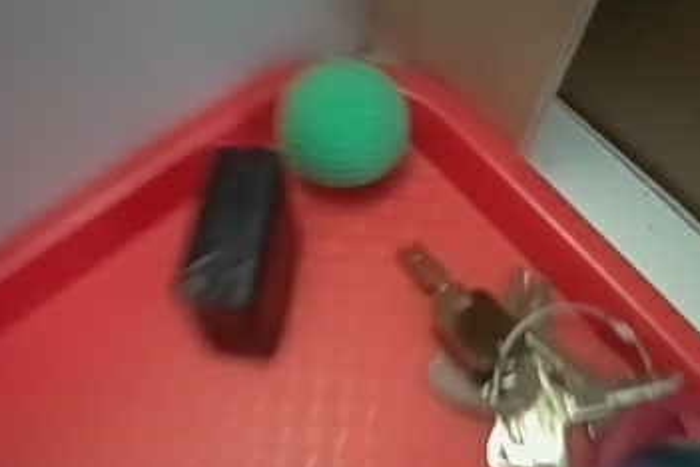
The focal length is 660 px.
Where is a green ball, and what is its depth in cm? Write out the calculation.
Position in the image: (342, 110)
Endpoints: (278, 122), (407, 122)
Apparent size = 407 − 278 = 129 px
Actual size ≈ 3.8 cm
Depth = focal length × actual size / apparent size = 660 × 3.8 / 129 = 19.4 cm
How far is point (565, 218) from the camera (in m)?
0.20
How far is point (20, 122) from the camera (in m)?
0.18
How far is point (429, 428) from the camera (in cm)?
19.5
